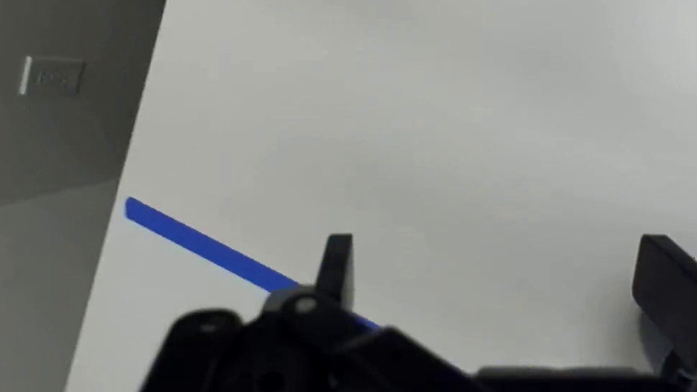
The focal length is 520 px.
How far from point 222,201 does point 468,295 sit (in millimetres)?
249

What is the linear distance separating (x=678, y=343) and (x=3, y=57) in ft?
3.430

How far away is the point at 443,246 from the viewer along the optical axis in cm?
45.3

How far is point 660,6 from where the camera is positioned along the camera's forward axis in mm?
361

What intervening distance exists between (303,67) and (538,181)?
223mm

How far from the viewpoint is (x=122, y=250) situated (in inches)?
22.46

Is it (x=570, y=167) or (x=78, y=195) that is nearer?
(x=570, y=167)

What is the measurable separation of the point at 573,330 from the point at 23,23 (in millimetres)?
961

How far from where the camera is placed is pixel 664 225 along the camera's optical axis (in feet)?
1.279

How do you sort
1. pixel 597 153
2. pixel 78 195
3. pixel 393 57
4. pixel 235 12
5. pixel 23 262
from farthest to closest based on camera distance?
pixel 78 195, pixel 23 262, pixel 235 12, pixel 393 57, pixel 597 153

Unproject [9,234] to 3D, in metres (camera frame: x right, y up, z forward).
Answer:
(-0.577, -0.066, 0.953)

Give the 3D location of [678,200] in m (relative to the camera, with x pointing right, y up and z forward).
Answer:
(0.253, -0.003, 0.383)

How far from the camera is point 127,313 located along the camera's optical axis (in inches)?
23.08

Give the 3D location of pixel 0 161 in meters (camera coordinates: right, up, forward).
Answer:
(-0.606, 0.061, 0.975)

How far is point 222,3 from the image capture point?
475 millimetres

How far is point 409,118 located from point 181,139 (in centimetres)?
22.5

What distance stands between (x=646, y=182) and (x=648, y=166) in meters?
0.013

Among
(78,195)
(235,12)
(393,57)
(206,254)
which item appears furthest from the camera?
(78,195)

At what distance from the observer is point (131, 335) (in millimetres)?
591

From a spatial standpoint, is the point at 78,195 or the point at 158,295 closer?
the point at 158,295

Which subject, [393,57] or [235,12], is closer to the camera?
[393,57]

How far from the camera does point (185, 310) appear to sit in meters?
0.560

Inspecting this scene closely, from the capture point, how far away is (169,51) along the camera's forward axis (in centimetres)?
50.3
